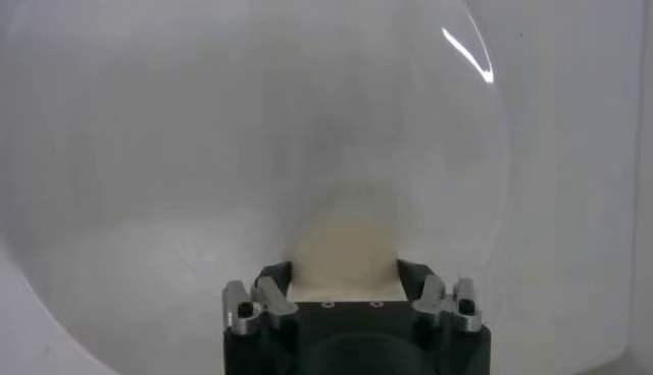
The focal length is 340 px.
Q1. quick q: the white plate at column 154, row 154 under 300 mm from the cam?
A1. yes

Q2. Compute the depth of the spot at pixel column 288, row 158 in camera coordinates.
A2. about 221 mm

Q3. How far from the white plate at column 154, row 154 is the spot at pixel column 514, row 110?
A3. about 271 mm

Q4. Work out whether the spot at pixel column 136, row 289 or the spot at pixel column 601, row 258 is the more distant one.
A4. the spot at pixel column 601, row 258

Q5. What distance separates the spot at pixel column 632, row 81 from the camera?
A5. about 311 mm

